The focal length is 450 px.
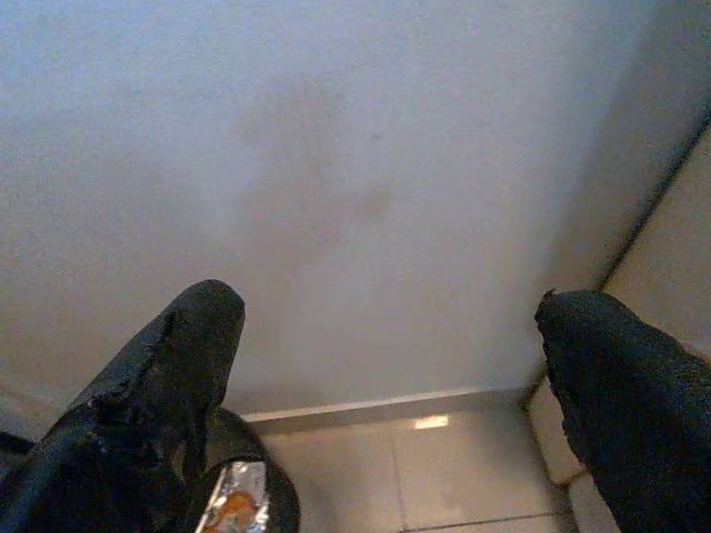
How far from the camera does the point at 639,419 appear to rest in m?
0.067

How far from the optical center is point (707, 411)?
0.195 feet

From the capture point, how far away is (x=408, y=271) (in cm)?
43.0

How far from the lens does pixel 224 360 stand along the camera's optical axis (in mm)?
89

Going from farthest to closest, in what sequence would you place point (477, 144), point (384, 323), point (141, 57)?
point (384, 323)
point (477, 144)
point (141, 57)

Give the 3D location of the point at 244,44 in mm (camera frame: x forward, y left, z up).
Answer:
(246, 61, 120)

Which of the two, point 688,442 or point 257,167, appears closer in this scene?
point 688,442

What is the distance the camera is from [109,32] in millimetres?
235

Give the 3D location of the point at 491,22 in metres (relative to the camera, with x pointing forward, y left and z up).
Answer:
(0.245, -0.075, 0.132)

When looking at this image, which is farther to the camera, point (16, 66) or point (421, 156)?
point (421, 156)

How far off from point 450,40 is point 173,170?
204 mm

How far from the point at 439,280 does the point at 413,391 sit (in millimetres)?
310

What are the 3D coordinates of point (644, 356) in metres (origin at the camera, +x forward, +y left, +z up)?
(0.070, -0.046, -0.015)

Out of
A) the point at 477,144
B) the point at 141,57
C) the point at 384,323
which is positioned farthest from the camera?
the point at 384,323

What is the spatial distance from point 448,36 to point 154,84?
172mm

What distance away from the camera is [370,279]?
43.7 cm

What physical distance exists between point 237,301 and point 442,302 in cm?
39.7

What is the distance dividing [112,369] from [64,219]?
34.4 centimetres

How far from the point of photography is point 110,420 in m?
0.061

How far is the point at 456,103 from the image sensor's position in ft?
0.939

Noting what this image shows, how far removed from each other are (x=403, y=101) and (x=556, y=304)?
0.716 ft

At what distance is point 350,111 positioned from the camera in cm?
28.6

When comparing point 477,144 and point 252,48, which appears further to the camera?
point 477,144
